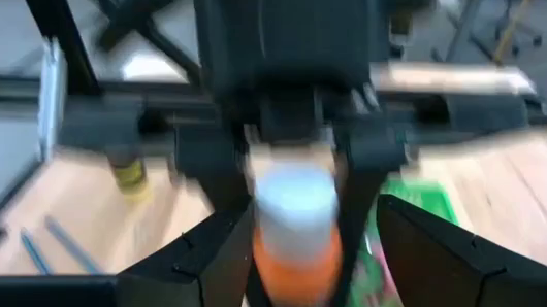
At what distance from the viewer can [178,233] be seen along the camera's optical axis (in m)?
0.347

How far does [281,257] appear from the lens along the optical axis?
0.117m

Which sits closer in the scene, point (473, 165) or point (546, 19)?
point (473, 165)

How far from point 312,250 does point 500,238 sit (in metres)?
0.319

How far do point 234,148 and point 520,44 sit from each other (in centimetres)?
324.7

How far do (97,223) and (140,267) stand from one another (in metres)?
0.342

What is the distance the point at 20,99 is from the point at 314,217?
589 mm

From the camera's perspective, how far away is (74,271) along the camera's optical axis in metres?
0.317

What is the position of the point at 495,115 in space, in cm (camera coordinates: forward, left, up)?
(11.8, -8.1, 1.4)

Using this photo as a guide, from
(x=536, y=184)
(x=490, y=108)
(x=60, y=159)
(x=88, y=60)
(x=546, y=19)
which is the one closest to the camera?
(x=490, y=108)

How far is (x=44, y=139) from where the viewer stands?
441 millimetres

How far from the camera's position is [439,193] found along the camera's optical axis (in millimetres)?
313

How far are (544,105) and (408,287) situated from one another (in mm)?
560

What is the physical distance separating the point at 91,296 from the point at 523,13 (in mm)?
4037

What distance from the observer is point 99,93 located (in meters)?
0.515

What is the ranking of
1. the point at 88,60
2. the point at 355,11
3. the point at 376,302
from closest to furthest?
the point at 355,11 → the point at 376,302 → the point at 88,60

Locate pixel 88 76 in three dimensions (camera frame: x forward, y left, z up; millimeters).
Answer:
(487, 267, 111)

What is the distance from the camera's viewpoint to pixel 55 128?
0.446 metres

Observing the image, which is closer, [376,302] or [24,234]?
[376,302]

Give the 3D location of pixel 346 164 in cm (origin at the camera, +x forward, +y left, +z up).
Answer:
(11.9, -2.6, -0.4)

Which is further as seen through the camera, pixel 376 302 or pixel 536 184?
pixel 536 184

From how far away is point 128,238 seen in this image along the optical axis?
0.344 metres

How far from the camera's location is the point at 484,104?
0.119 meters
